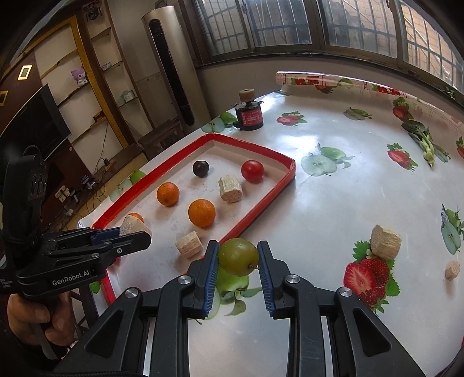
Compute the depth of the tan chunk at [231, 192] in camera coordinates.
0.228m

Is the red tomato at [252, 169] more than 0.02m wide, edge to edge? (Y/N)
Y

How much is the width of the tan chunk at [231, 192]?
0.028m

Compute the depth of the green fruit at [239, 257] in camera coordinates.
0.109m

